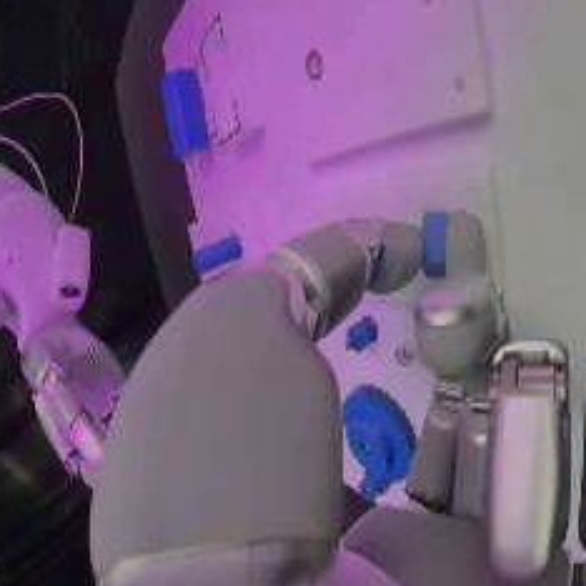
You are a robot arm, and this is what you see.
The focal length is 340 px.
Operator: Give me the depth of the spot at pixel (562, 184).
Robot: 0.096 m
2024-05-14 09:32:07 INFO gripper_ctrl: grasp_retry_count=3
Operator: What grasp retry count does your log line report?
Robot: The log line reports a grasp retry count of 3.
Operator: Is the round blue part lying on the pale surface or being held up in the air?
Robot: It is lying on the pale surface.
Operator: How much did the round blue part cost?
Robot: I can't tell from the photo.
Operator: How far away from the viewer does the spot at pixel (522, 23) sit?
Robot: 0.091 m
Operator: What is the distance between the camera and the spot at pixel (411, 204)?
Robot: 0.146 m
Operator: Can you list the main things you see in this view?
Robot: Robot arms and hands, blue parts, a pale panel
